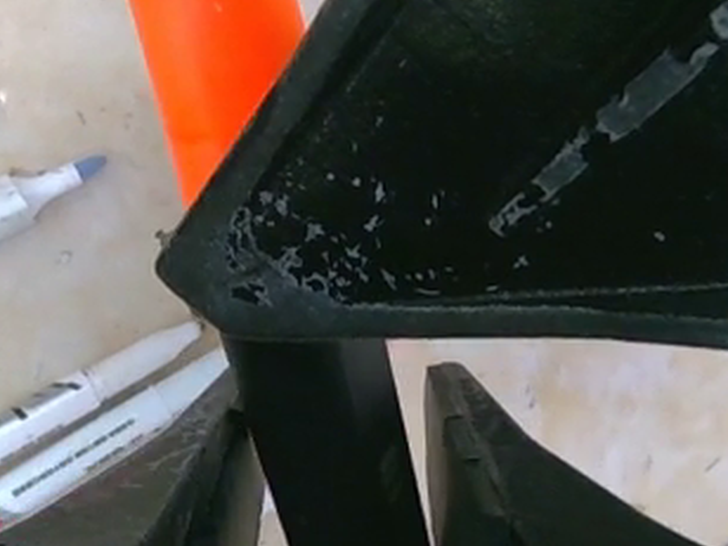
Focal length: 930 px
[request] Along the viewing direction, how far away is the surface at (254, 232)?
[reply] 9.0 cm
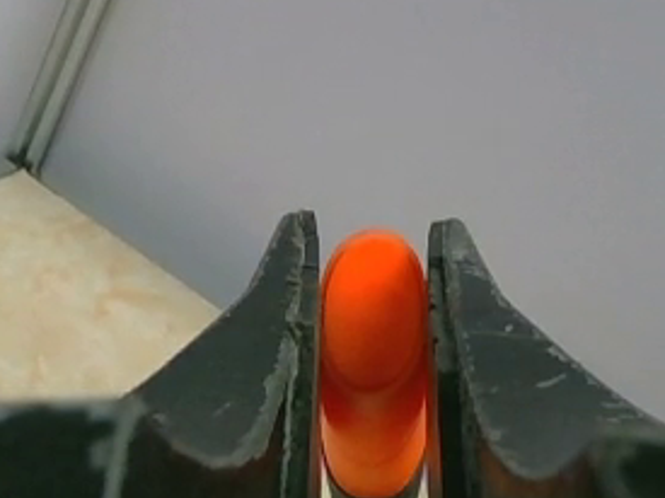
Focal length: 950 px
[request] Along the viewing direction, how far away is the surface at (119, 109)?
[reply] 88.4 cm
